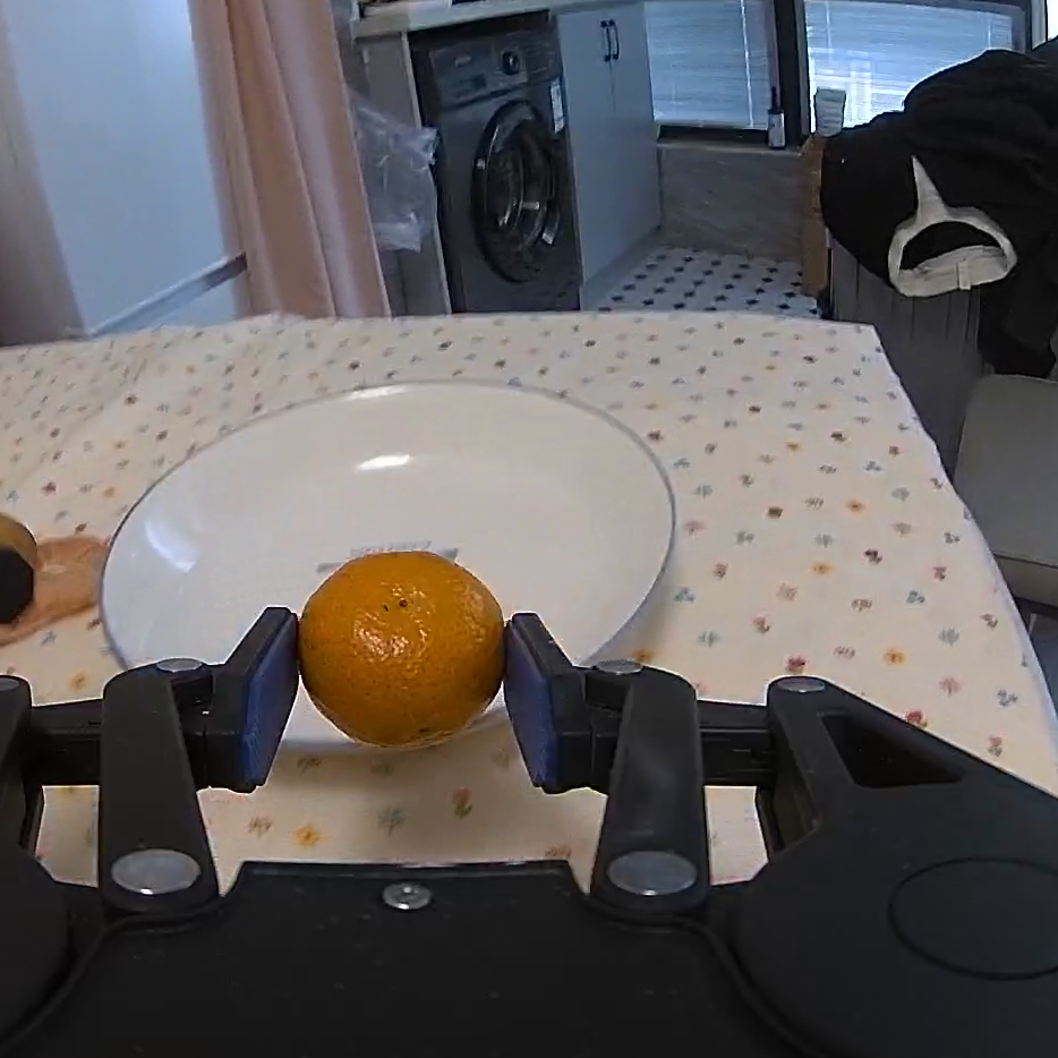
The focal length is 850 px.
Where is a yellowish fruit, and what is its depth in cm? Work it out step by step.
Position in the image: (403, 631)
Endpoints: (401, 553), (401, 745)
Apparent size = 745 - 553 = 192 px
Actual size ≈ 3.2 cm
Distance = focal length * actual size / apparent size = 850 * 3.2 / 192 = 14.2 cm
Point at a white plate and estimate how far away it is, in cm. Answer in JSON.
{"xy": [529, 488], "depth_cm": 34.0}
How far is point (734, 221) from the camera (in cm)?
259.1
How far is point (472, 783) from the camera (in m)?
0.231
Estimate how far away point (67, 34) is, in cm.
98.5
